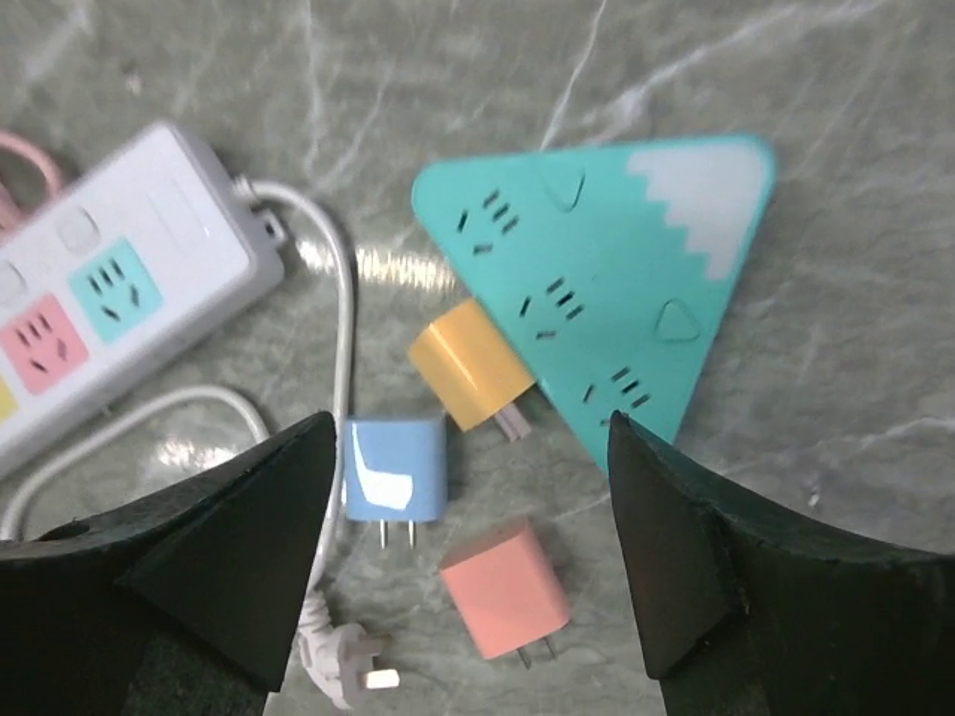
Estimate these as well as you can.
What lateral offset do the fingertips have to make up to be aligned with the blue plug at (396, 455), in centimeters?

left: 3.3 centimeters

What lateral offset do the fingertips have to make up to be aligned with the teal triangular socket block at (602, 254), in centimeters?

right: 4.7 centimeters

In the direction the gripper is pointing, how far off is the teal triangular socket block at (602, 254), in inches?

3.4 inches

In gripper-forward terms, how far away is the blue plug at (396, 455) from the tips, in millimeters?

41 millimeters

